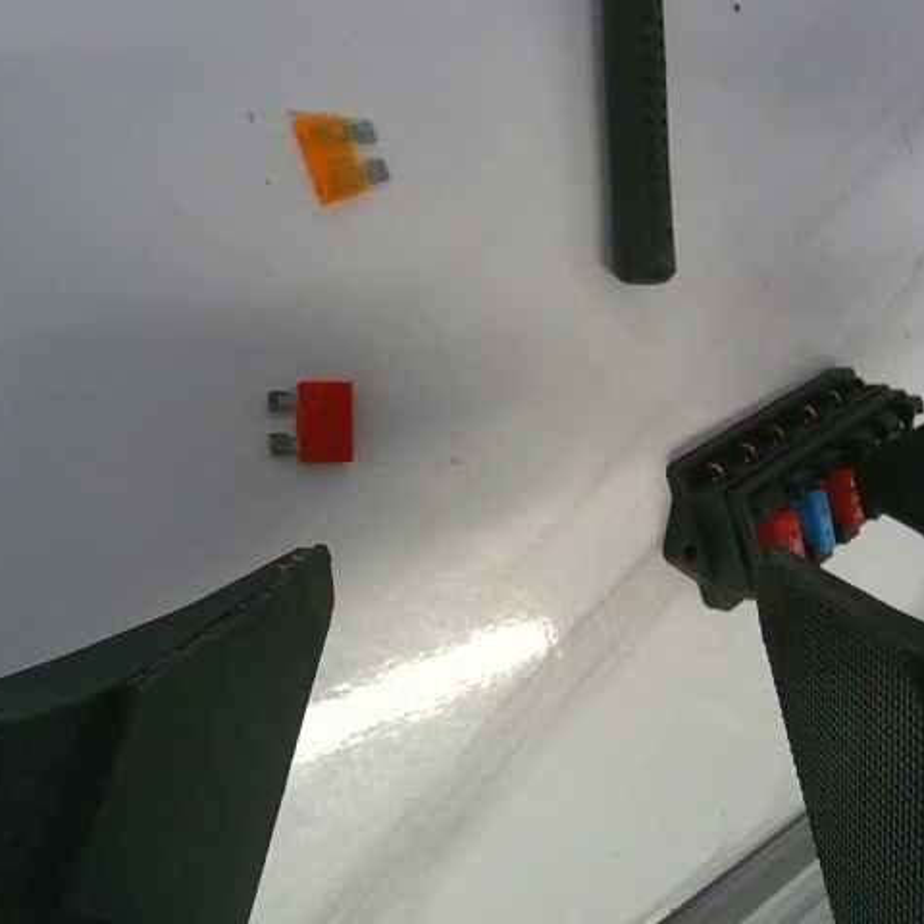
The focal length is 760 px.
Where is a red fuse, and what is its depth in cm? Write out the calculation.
Pixel: (322, 441)
Opposite edges: (311, 382), (311, 462)
Apparent size = 462 - 382 = 80 px
Real size ≈ 1.8 cm
Depth = focal length · real size / apparent size = 760 · 1.8 / 80 = 17.1 cm
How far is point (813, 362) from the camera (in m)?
0.28
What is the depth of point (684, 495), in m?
0.23
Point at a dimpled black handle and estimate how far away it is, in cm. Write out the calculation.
Pixel: (634, 62)
Opposite edges: (609, 143), (667, 140)
Apparent size = √((667 - 609)² + (143 - 140)²) = 58 px
Real size ≈ 1.7 cm
Depth = focal length · real size / apparent size = 760 · 1.7 / 58 = 22.3 cm
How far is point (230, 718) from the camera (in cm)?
10.5
